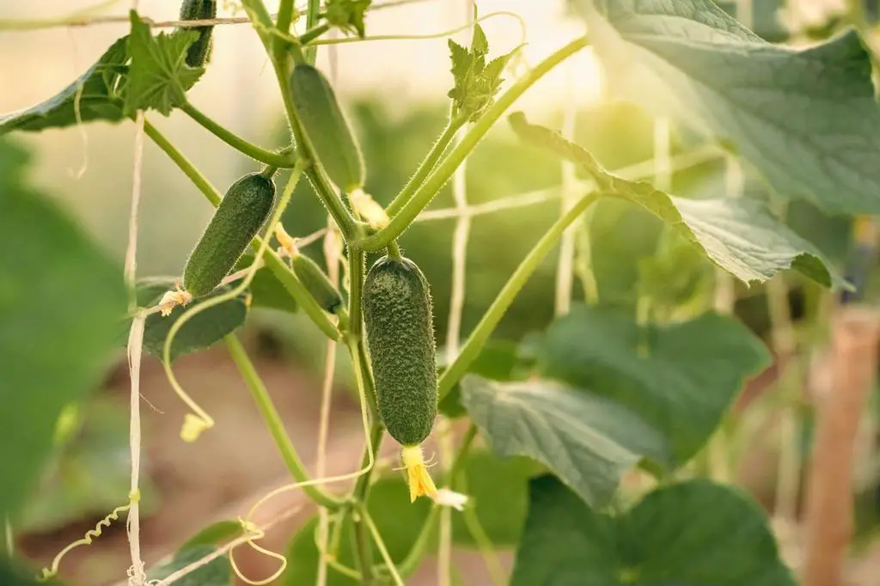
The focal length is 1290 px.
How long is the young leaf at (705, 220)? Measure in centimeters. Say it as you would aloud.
eighteen centimetres

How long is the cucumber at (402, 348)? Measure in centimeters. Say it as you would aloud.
eight centimetres

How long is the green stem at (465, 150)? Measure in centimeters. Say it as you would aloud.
thirteen centimetres

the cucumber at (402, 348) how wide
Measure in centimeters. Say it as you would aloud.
three centimetres

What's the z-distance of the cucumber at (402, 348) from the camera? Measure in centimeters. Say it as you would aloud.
fifty-three centimetres

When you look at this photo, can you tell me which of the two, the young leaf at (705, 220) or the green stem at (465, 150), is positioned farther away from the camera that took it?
the young leaf

